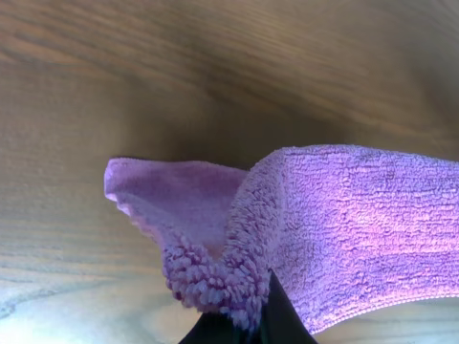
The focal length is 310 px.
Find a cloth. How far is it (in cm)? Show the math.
Pixel: (382, 228)
Edge pixels: (326, 146), (337, 322)
Apparent size = √((337 − 326)² + (322 − 146)²) = 176 px
Real size ≈ 9.4 cm
Distance from the camera = focal length × real size ÷ apparent size = 310 × 9.4 ÷ 176 = 16.6 cm
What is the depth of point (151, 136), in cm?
29.7
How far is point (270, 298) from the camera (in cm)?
7.2
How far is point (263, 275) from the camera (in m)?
0.08
